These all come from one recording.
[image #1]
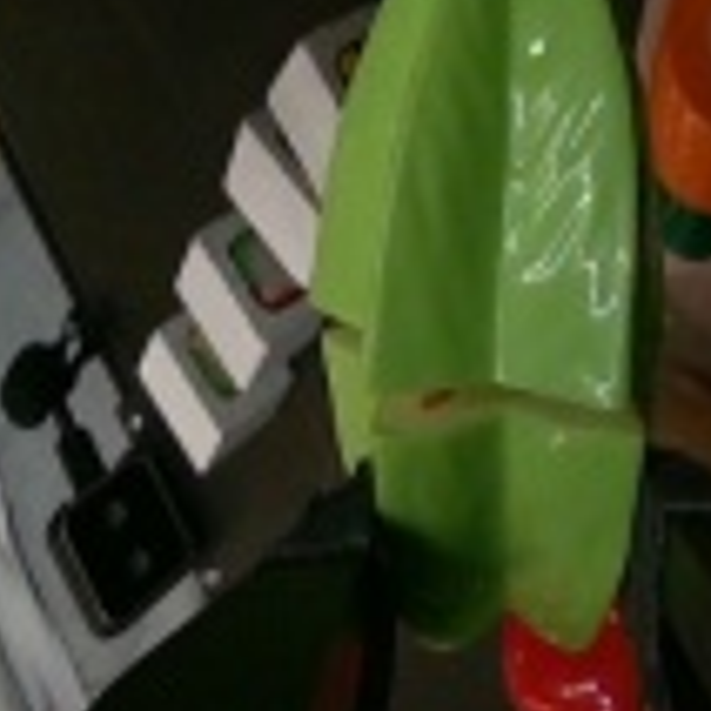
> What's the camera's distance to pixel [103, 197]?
41.1 centimeters
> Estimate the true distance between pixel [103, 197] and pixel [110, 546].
9.9 centimeters
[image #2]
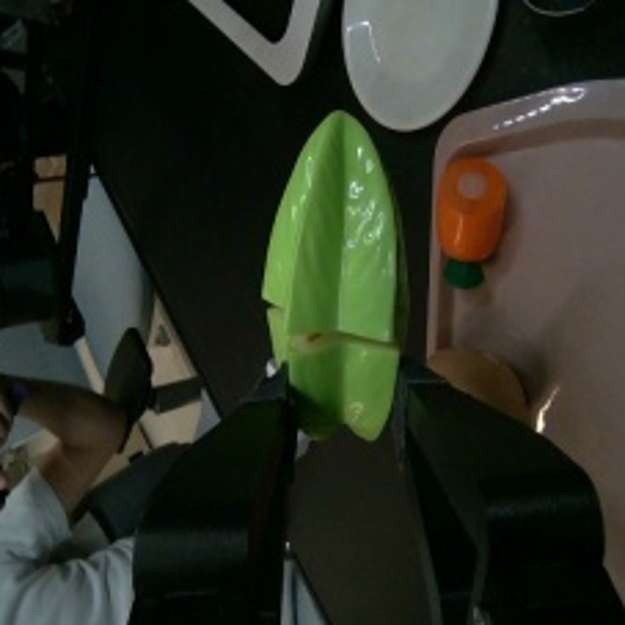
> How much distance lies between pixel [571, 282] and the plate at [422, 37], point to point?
12.9 centimeters
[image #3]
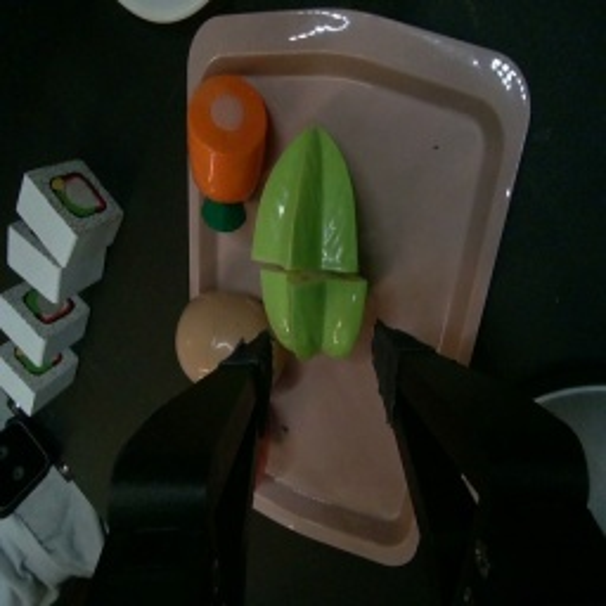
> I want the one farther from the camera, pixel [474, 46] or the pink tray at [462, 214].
the pink tray at [462, 214]
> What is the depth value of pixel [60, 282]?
20.0 centimeters
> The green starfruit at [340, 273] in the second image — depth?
11.7 centimeters
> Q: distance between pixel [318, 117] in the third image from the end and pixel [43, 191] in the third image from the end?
20.8 centimeters
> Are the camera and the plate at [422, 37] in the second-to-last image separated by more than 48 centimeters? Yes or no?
no
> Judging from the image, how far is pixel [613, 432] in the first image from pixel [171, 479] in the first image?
33.4 centimeters
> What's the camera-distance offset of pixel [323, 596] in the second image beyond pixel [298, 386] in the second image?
24.7 centimeters
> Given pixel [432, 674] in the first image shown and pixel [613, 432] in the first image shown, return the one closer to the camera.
pixel [613, 432] in the first image shown
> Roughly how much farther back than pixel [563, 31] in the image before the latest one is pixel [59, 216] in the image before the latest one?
46.5 centimeters
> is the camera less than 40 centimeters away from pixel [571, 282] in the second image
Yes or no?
yes
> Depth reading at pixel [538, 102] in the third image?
14.2 centimeters
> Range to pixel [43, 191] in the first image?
43.8 centimeters
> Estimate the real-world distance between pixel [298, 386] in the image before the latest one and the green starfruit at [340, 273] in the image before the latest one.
2.6 centimeters
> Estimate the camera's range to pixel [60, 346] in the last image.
23.4 centimeters
